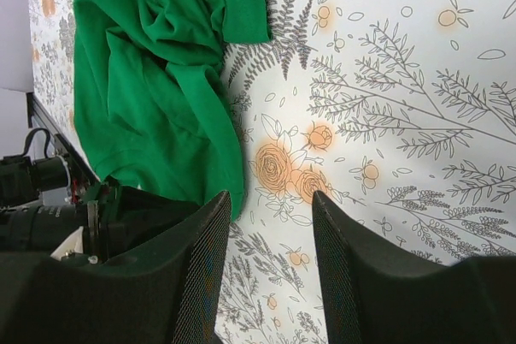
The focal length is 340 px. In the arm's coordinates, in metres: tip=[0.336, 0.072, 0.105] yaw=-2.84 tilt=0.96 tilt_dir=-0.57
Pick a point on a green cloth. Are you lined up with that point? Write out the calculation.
Green cloth: pixel (158, 8)
Going straight down, the gripper lands at: (370, 163)
Offset right in the picture ≈ -0.187 m
Offset up in the picture ≈ 0.116 m
Picture right, in the arm's axes = (cos(yaw), sin(yaw)) = (cos(-2.84), sin(-2.84)) = (-0.955, -0.297)
Picture up, in the arm's axes = (-sin(yaw), cos(yaw)) = (0.297, -0.955)
Move = offset right * picture right + offset up * picture up = -0.187 * (-0.955, -0.297) + 0.116 * (0.297, -0.955) = (0.213, -0.055) m
Goal = tip + move = (0.336, 0.072) + (0.213, -0.055) = (0.549, 0.017) m
Length of the move = sqrt(0.213^2 + (-0.055)^2) = 0.220 m
Lined up (within 0.02 m)? 0.220 >= 0.02, so no
